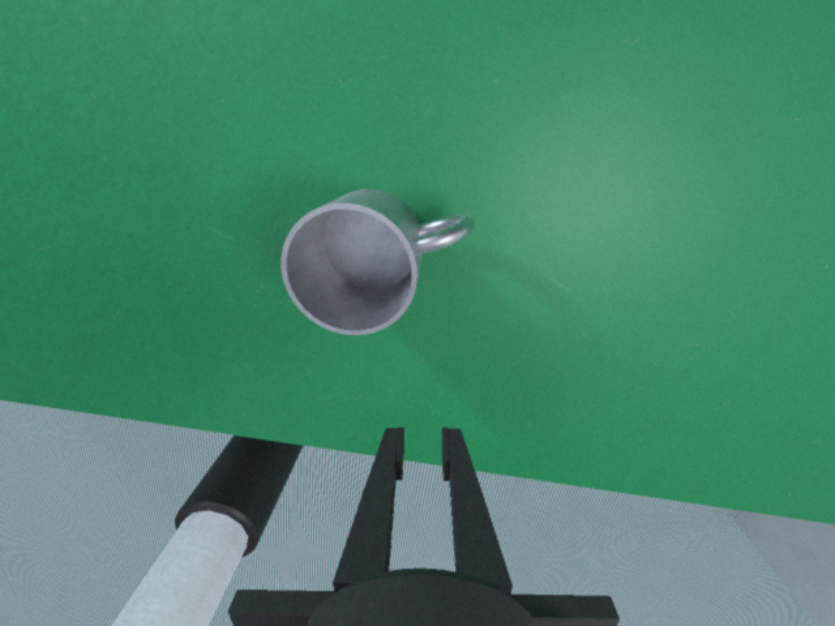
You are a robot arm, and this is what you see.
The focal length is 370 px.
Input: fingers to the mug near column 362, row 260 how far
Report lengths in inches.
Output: 6.4 inches
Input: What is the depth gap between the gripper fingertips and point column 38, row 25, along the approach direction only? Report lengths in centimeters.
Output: 17.0 centimeters
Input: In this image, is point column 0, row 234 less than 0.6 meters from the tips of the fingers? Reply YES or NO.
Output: YES
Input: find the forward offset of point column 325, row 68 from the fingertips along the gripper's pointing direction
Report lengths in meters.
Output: 0.162 meters
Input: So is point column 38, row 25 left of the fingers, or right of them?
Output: left
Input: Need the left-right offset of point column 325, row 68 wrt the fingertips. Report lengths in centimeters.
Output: left: 6.3 centimeters
